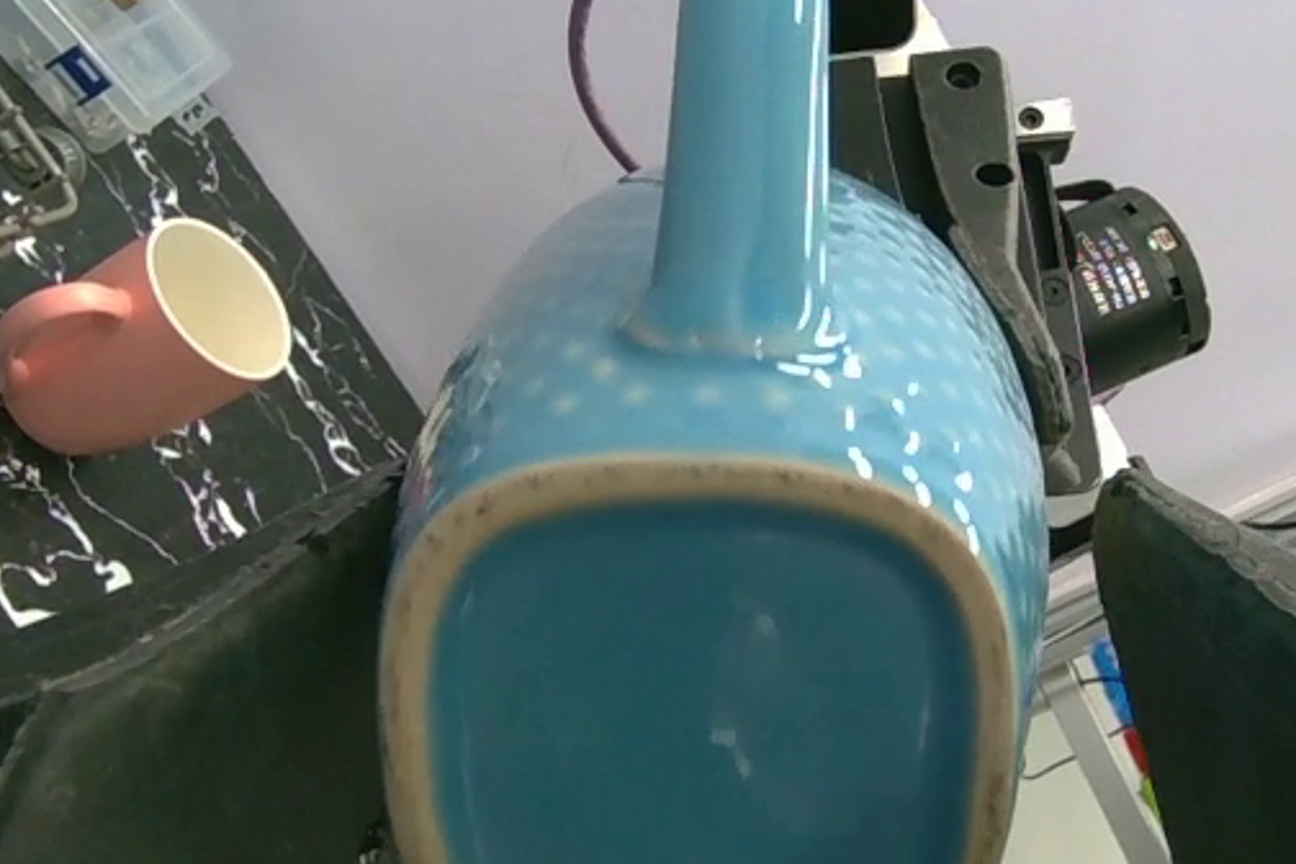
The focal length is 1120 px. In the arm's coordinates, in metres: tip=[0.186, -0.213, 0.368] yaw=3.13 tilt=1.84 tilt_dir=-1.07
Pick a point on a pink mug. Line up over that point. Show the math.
Pink mug: at (132, 340)
Spot straight below the gripper: left of the image
Gap right in the image ≈ -0.070 m, ignoring height (the point only appears right of the landing spot because of the viewpoint)
Gap up in the image ≈ 0.306 m
Image right, in the arm's axes = (cos(yaw), sin(yaw)) = (cos(3.13), sin(3.13)) = (-1.000, 0.012)
Image up, in the arm's axes = (-sin(yaw), cos(yaw)) = (-0.012, -1.000)
Move = gap right · image right + gap up · image up = -0.070 · (-1.000, 0.012) + 0.306 · (-0.012, -1.000) = (0.066, -0.307) m
New position = tip + move = (0.186, -0.213) + (0.066, -0.307) = (0.252, -0.520) m
Length of the move = √(0.066² + (-0.307)²) = 0.314 m
Lined up already (within 0.02 m)? 0.314 ≥ 0.02, so no
